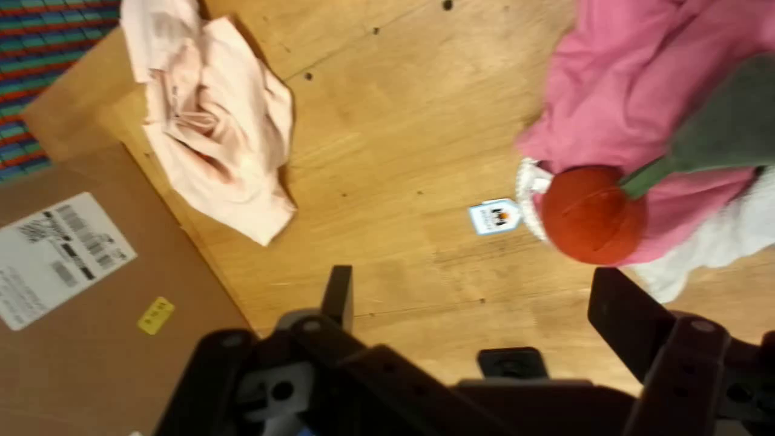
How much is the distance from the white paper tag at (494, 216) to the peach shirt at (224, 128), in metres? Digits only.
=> 0.297
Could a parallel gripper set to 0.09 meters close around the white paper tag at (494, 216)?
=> yes
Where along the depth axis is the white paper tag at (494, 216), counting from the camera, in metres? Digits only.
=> 0.449
